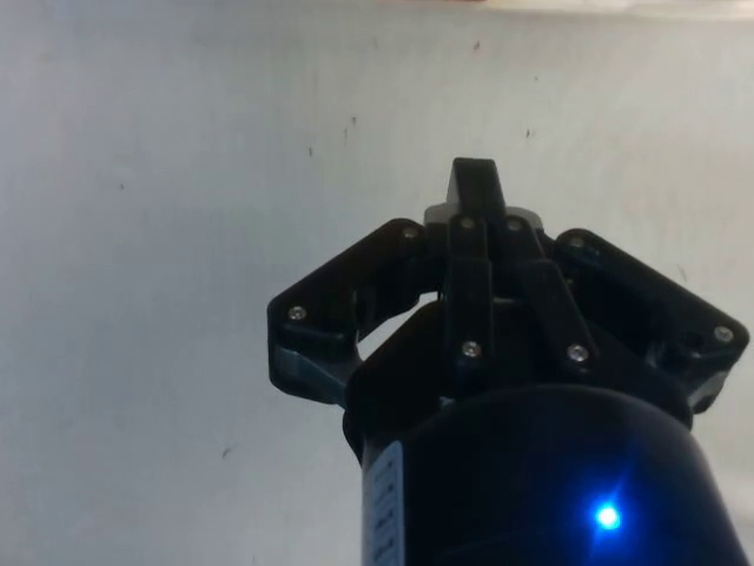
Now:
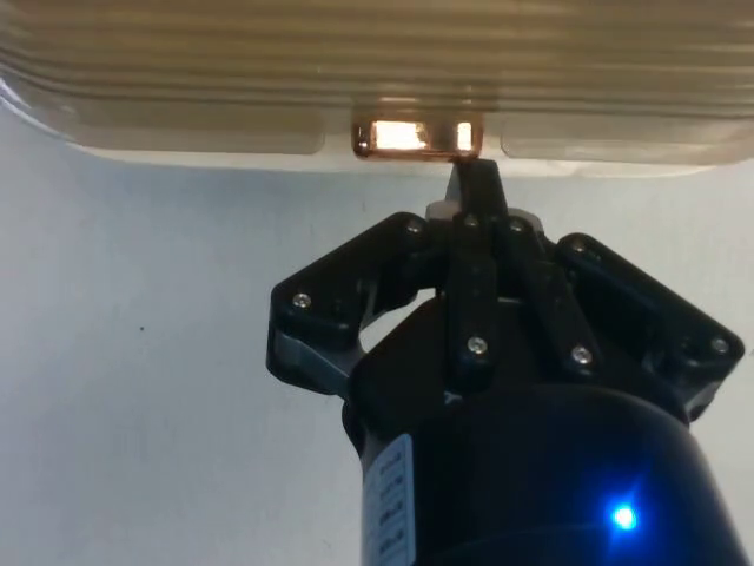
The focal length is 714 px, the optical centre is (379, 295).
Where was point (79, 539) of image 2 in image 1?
[59, 413]
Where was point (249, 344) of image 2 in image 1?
[235, 206]
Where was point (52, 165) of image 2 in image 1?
out of view
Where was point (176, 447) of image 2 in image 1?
[158, 318]
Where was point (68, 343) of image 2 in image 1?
[30, 201]
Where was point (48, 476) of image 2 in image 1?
[20, 348]
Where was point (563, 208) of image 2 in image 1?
[603, 47]
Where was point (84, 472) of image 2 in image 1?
[59, 343]
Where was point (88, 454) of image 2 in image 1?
[62, 324]
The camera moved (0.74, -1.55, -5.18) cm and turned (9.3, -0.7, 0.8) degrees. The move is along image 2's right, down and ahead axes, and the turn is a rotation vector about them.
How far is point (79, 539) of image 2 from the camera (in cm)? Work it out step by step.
In image 1: (59, 413)
Lens distortion: small
Without the rotation = (59, 413) rotated by (-9.3, 0.7, -0.8) degrees = (59, 540)
Shift in x = 59 - 79 = -20 px
Pixels from centre = 59 - 379 = -320 px
Depth = (focal length * move right - pixels from centre * move ahead) / shift = (714 * 0.74 - (-320) * (-5.18)) / (-20) = (528.36 - 1657.6) / (-20) = -1129.24 / (-20) = 56.5 cm
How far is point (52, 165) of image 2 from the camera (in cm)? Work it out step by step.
In image 1: out of view, so can't triangulate
Estimated depth: about 44.4 cm
